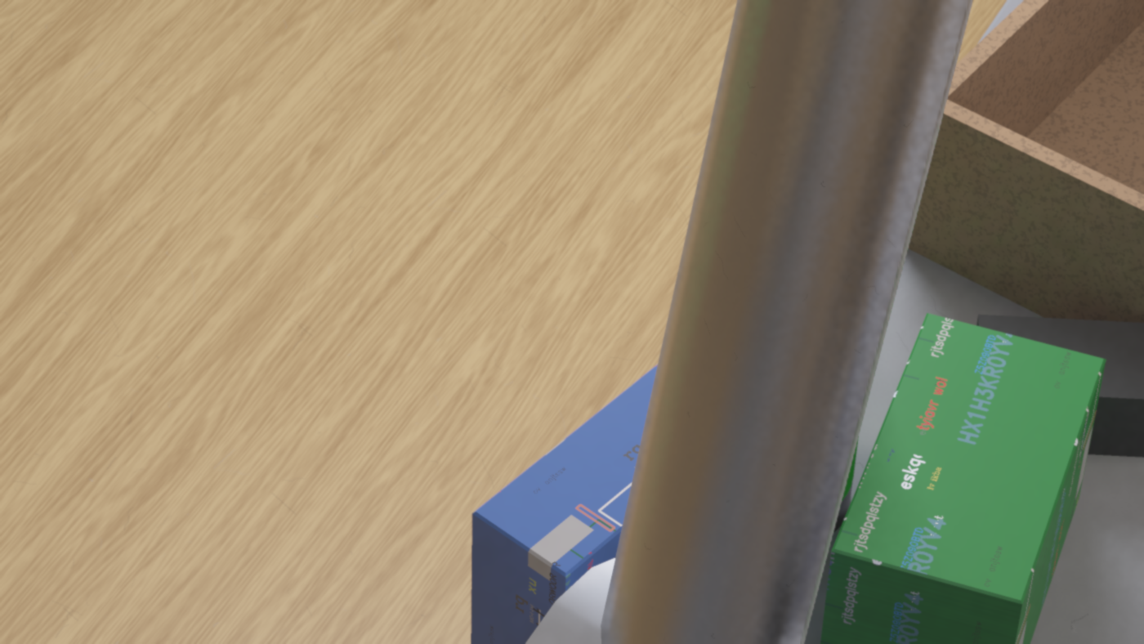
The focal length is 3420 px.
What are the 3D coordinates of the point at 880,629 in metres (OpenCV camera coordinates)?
(0.104, 0.104, 1.158)

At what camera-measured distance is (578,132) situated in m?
2.43

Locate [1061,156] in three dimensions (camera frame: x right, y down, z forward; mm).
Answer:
(183, -62, 1282)

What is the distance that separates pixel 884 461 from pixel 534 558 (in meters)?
0.21

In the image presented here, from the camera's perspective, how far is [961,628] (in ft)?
3.75

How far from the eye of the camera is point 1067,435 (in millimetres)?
1180

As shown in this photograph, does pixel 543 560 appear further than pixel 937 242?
No

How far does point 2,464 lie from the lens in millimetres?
2190

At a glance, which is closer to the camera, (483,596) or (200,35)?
(483,596)

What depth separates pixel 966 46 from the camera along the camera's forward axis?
2513mm

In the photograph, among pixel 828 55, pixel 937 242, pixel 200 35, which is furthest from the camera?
pixel 200 35

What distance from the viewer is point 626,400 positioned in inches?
41.13

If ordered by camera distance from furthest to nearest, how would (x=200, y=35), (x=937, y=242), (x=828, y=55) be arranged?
(x=200, y=35)
(x=937, y=242)
(x=828, y=55)

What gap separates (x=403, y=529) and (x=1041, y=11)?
89.9 centimetres

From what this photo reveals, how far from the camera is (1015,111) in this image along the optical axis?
4.507ft

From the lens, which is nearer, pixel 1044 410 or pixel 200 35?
pixel 1044 410

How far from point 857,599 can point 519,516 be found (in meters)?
0.18

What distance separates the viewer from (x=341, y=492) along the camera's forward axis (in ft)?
7.15

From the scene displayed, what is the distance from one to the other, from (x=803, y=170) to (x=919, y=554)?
34.8 centimetres

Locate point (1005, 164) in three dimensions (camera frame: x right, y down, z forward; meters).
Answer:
(0.164, -0.059, 1.293)

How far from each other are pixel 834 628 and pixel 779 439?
1.042 feet

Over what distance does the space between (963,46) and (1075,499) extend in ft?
4.27

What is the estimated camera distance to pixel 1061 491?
3.816ft
